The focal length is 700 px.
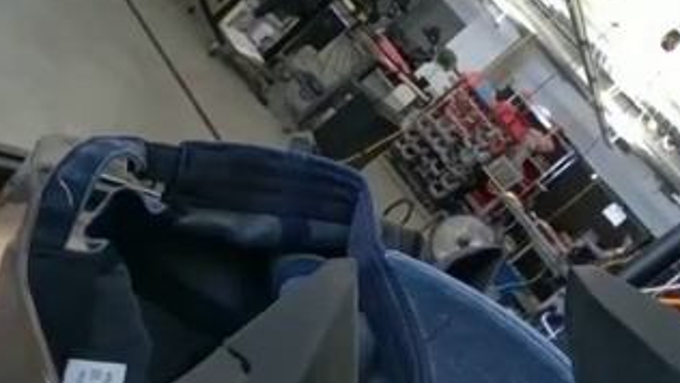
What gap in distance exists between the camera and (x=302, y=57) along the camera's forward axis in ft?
12.90

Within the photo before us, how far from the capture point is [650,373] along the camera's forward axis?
75 millimetres

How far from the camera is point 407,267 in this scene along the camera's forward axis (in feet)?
0.99

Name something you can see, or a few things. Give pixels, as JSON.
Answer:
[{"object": "cap", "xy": [252, 295]}]

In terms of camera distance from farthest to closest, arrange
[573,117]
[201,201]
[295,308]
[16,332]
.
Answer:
[573,117] → [201,201] → [16,332] → [295,308]

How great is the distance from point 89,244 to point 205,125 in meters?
2.71

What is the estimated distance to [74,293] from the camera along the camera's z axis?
0.27 m

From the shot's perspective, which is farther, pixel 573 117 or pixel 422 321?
pixel 573 117

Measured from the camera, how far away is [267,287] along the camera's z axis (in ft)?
1.13

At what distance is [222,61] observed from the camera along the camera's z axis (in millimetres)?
3683

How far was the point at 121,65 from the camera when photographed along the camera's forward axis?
273.5cm

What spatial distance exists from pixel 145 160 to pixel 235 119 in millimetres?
2958

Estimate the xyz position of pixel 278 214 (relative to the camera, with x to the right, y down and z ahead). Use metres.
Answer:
(-0.029, 0.011, 0.342)

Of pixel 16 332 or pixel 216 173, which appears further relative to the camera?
pixel 216 173

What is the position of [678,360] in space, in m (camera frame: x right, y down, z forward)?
(0.036, 0.018, 0.071)

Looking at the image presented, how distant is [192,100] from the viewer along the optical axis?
3.01 metres

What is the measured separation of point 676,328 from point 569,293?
0.076 feet

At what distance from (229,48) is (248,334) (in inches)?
146.18
